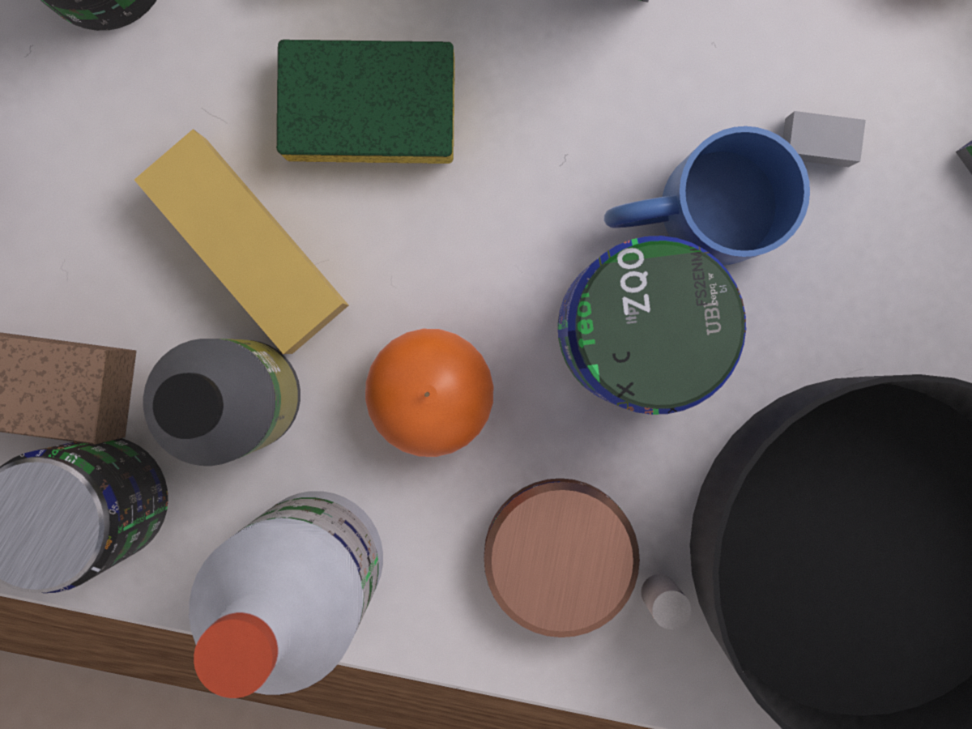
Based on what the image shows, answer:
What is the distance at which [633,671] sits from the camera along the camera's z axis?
92.2 cm

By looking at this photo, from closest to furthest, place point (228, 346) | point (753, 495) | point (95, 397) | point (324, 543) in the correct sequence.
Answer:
point (324, 543) < point (228, 346) < point (95, 397) < point (753, 495)

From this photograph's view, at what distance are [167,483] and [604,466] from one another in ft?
0.81

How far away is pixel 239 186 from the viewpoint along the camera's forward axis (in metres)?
0.88

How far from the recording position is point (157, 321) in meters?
0.92

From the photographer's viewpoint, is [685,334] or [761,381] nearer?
[685,334]

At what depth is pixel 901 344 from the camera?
92.1cm

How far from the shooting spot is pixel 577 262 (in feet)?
3.02

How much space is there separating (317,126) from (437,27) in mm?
97

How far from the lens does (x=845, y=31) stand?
0.92 meters

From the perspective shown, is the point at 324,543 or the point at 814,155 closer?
the point at 324,543

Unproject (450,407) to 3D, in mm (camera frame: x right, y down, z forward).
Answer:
(-19, 22, 858)

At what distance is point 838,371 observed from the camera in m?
0.92

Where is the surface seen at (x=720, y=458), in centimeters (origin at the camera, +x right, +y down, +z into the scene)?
(13.0, 5.2, 90.3)

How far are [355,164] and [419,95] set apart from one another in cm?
6.3

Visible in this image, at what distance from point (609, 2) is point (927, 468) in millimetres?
318

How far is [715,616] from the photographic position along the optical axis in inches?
32.11
